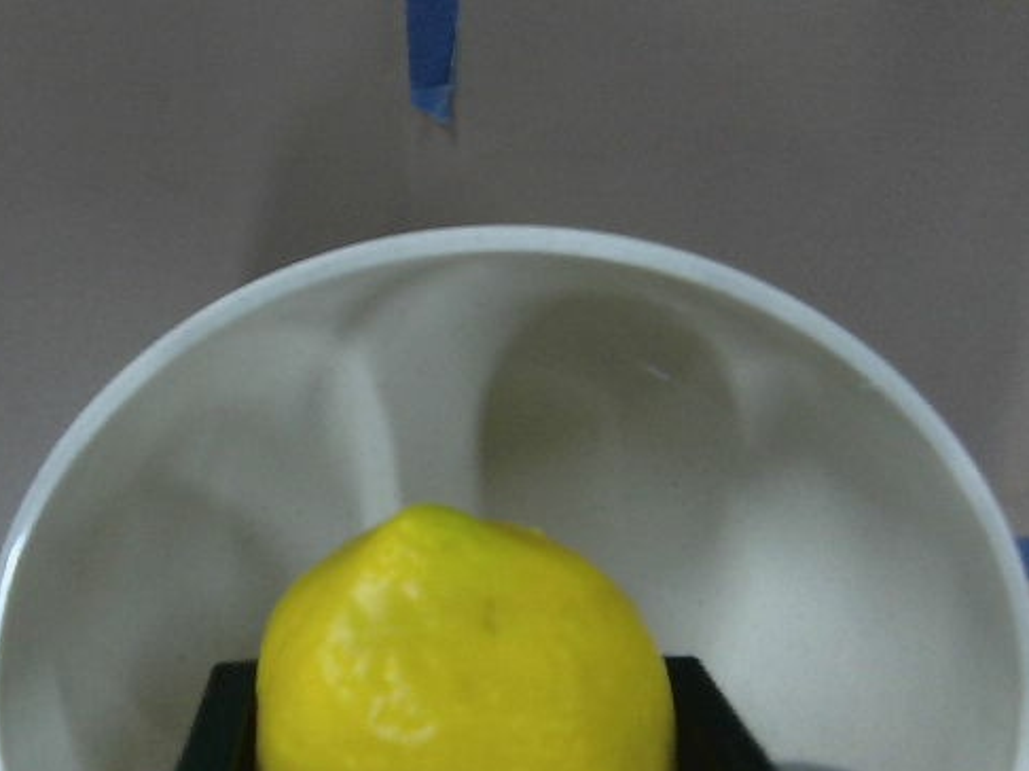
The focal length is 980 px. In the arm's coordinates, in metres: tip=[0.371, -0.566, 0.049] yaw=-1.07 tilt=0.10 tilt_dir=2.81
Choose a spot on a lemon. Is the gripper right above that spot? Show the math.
Lemon: at (464, 691)
Going straight down, the gripper lands at: (454, 574)
Offset right in the picture ~ 0.002 m
Offset up in the picture ~ 0.021 m, after correcting for the viewing angle (in raw pixels, the point is below the landing spot)
Picture right, in the arm's axes = (cos(yaw), sin(yaw)) = (cos(-1.07), sin(-1.07)) = (0.480, -0.877)
Picture up, in the arm's axes = (-sin(yaw), cos(yaw)) = (0.877, 0.480)
Move = offset right * picture right + offset up * picture up = 0.002 * (0.480, -0.877) + 0.021 * (0.877, 0.480) = (0.019, 0.008) m
New position = tip + move = (0.371, -0.566) + (0.019, 0.008) = (0.390, -0.558) m
Distance to move = sqrt(0.019**2 + 0.008**2) = 0.021 m
Lined up (within 0.02 m)? 0.021 >= 0.02, so no
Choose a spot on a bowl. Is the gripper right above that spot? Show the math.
Bowl: at (627, 397)
Going straight down, the gripper lands at: (454, 574)
Offset right in the picture ~ 0.036 m
Offset up in the picture ~ 0.041 m
Picture right, in the arm's axes = (cos(yaw), sin(yaw)) = (cos(-1.07), sin(-1.07)) = (0.480, -0.877)
Picture up, in the arm's axes = (-sin(yaw), cos(yaw)) = (0.877, 0.480)
Move = offset right * picture right + offset up * picture up = 0.036 * (0.480, -0.877) + 0.041 * (0.877, 0.480) = (0.053, -0.012) m
New position = tip + move = (0.371, -0.566) + (0.053, -0.012) = (0.424, -0.578) m
Distance to move = sqrt(0.053**2 + (-0.012)**2) = 0.054 m
Lined up (within 0.02 m)? 0.054 >= 0.02, so no
